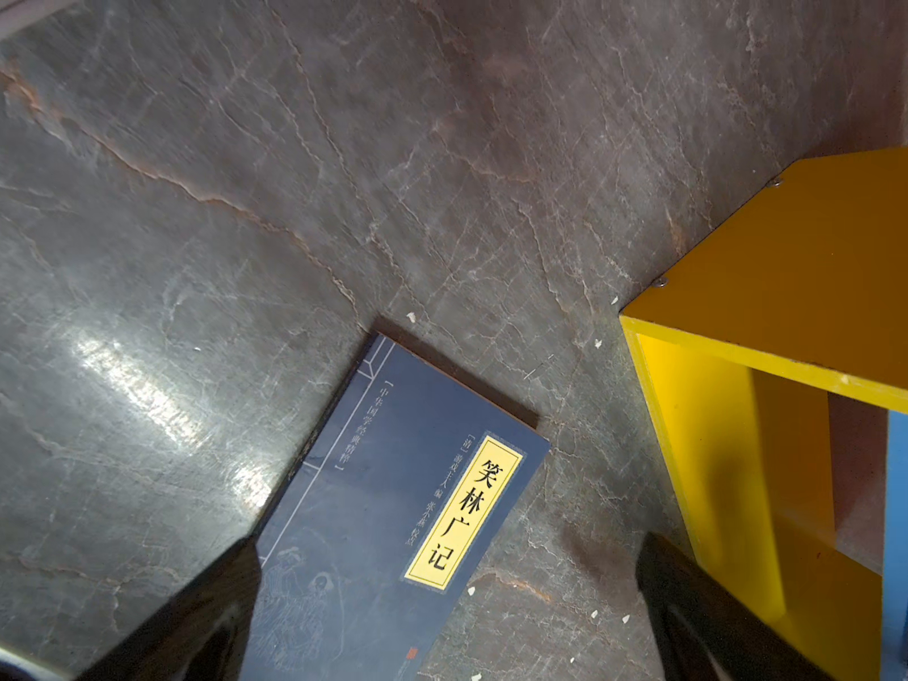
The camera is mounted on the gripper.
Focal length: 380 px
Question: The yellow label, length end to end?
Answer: 9.2 cm

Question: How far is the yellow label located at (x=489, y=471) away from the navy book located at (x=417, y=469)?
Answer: 4.7 cm

